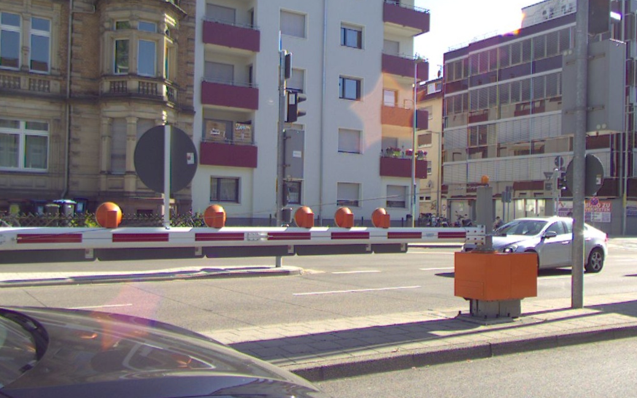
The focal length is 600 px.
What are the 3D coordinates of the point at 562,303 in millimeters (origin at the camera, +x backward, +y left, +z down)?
(-8277, -3254, 1349)

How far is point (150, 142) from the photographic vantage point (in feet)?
82.4

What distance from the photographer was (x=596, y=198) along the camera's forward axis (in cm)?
4727

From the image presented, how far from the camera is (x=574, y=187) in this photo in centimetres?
873

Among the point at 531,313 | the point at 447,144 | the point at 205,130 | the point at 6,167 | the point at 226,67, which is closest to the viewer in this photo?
the point at 531,313

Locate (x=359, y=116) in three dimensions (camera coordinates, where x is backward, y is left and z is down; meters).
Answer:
(-32.96, -2.20, -4.33)

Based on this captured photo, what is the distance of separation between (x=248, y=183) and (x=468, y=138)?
3395 centimetres

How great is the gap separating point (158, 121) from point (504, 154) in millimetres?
36935

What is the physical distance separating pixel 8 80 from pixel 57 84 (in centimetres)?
187

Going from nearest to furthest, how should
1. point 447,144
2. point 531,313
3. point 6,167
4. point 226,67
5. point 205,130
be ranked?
1. point 531,313
2. point 6,167
3. point 205,130
4. point 226,67
5. point 447,144

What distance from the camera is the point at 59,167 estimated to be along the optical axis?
81.1 ft

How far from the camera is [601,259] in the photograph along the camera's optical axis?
17.2 metres

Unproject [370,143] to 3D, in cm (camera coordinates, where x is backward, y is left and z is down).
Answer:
(-3342, -283, -293)

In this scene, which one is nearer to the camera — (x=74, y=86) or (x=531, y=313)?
(x=531, y=313)

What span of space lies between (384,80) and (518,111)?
70.8 ft

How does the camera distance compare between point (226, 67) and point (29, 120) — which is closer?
point (29, 120)

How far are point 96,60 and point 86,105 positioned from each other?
6.37 ft

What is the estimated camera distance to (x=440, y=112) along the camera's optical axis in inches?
2411

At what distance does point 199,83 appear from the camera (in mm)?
27937

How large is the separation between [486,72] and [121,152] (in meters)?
40.3

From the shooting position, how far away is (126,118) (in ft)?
79.9

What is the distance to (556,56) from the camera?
9.05 meters

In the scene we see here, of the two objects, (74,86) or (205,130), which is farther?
(205,130)
